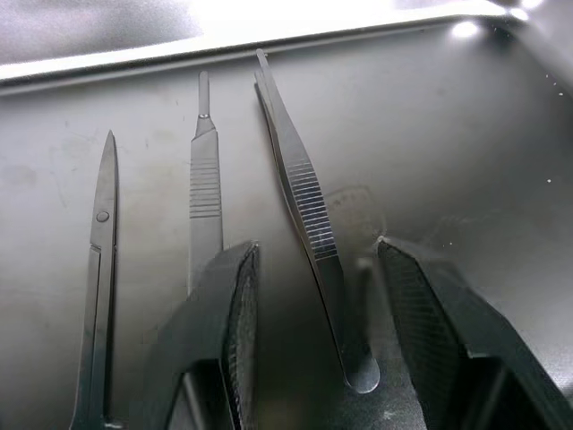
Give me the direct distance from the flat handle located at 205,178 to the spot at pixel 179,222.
approx 0.7 inches
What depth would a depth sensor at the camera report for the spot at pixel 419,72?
Roughly 6.1 inches.
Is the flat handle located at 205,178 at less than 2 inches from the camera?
nope
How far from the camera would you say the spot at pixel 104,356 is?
Its depth is about 3.6 inches.
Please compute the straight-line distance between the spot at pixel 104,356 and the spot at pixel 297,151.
Approximately 3.4 inches.
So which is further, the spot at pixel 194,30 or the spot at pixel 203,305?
The spot at pixel 194,30 is deeper.
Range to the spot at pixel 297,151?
5.0 inches from the camera.
